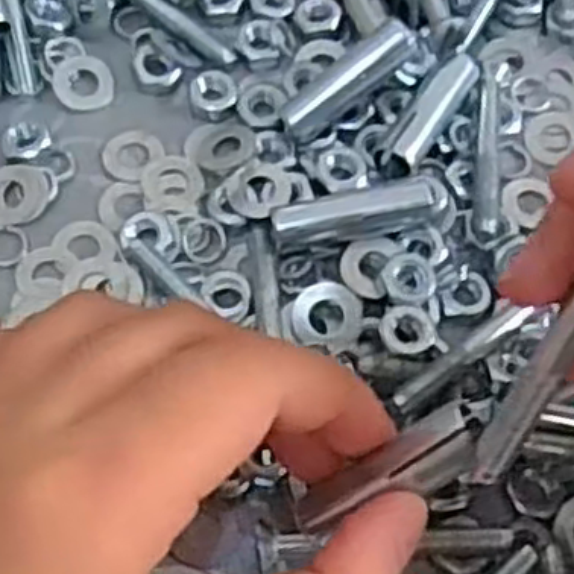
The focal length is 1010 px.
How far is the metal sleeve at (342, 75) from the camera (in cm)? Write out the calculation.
Opposite edges: (287, 134), (410, 29)
Actual size ≈ 4.2 cm
Size in pixels = √((410 - 287)² + (134 - 29)²) = 162 px
Depth = focal length × actual size / size in pixels = 1010 × 4.2 / 162 = 26.2 cm
